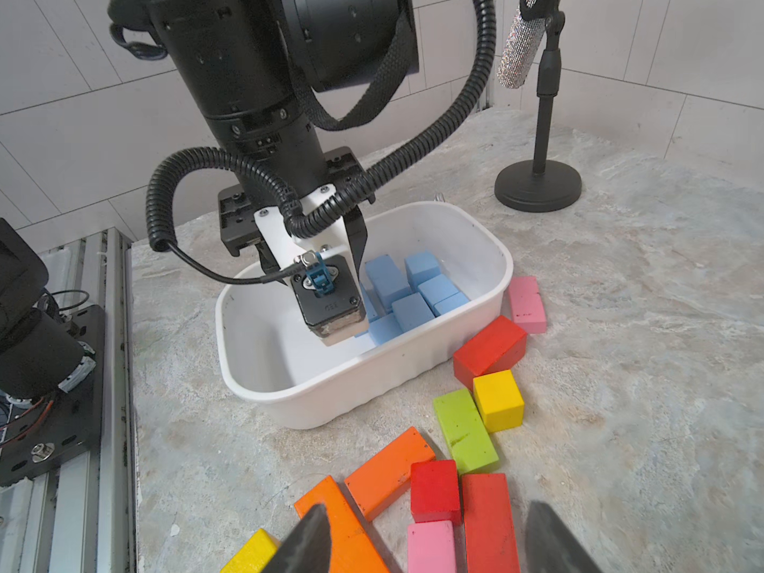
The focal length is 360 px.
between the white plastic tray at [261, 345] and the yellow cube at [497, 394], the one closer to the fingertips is the yellow cube.
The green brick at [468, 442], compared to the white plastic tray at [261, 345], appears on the right side in the image.
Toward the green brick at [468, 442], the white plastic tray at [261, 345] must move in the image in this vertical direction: down.
